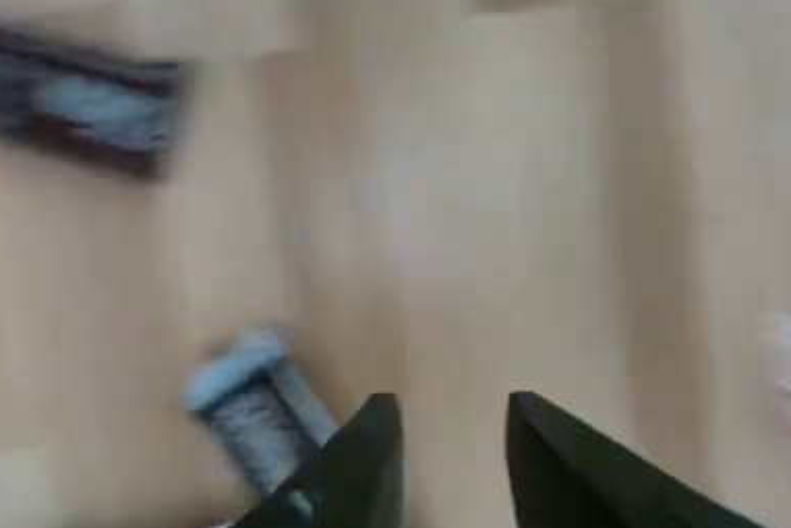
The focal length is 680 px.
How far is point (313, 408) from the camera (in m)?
0.17
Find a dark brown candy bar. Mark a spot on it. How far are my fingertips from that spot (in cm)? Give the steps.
Where the fingertips would meet: pixel (472, 431), depth ≈ 10.9 cm
Dark brown candy bar: pixel (25, 88), depth ≈ 17.3 cm
Forward = object depth - fingertip depth = 17.3 - 10.9 = 6.4 cm
Right of the fingertips ≈ -10.9 cm
Down from the fingertips ≈ -7.8 cm
Straight-line distance = √(forward² + right² + down²) = √(6.4² + (-10.9)² + (-7.8)²) = 14.9 cm
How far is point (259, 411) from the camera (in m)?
0.17
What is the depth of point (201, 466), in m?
0.18
